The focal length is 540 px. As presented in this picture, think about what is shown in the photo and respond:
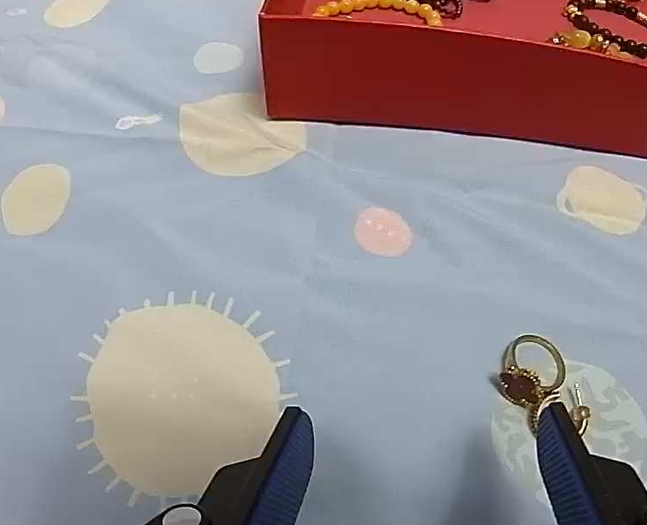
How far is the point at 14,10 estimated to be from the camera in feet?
0.889

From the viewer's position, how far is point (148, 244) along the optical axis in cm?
17.8

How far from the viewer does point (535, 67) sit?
16.9 cm

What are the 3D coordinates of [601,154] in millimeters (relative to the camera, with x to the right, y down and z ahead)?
(115, -47, 199)

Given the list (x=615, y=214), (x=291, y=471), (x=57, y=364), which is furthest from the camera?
(x=615, y=214)

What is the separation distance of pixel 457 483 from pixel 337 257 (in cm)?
8.0

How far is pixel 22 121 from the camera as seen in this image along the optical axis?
0.214 metres

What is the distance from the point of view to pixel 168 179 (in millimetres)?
193

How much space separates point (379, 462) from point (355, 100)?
0.129 metres

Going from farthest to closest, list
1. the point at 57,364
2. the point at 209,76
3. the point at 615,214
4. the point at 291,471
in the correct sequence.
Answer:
1. the point at 209,76
2. the point at 615,214
3. the point at 57,364
4. the point at 291,471

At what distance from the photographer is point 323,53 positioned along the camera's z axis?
178mm

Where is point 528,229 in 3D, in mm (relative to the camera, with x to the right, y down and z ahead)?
(73, -12, 180)

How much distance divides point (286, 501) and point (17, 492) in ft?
0.314

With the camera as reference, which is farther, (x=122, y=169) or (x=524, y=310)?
(x=122, y=169)

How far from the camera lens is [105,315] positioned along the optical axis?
165mm

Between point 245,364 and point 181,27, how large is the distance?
0.181 meters

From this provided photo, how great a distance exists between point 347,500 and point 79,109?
0.193 m

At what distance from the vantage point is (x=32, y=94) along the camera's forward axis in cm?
22.4

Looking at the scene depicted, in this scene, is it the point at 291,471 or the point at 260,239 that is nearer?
the point at 291,471

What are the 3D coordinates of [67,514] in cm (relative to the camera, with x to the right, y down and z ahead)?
(-7.8, 7.1, 13.1)

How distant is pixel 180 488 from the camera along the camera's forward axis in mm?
136

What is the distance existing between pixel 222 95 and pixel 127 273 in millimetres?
88

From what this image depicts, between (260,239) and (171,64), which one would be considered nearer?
(260,239)
